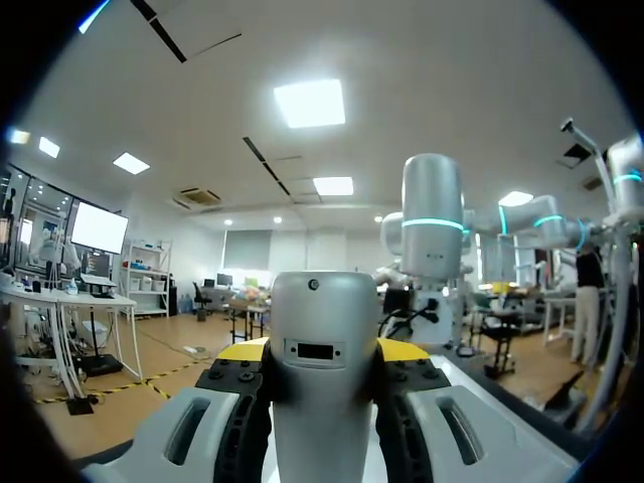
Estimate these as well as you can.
> I'd like the distance from the camera to the spot at (246, 233). Measure in feet. Answer in a sentence.
I'd say 17.8ft.
> What distance separates the spot at (469, 290) from the camera (feet)? Answer in a sentence.
Its depth is about 7.1ft.
> From the viewpoint of this shot, is the spot at (240, 95) under 10ft away?
yes
> Estimate the camera's range to the spot at (297, 115). Measure in feet. Tell me briefly.
Close to 5.7ft.
> In this picture, how far from the camera is the spot at (175, 124) (feet)? Answer in a sentence.
I'd estimate 5.4ft.
> Distance of the spot at (362, 235) from the lens (feet)? Answer in a sentence.
It's 17.1ft away.
> depth of the spot at (370, 84)
Measure in feet. Answer in a sentence.
The depth is 4.7ft.
> How far is the spot at (362, 235) away from the spot at (246, 233) (feet)? Tell me briefly.
10.0ft
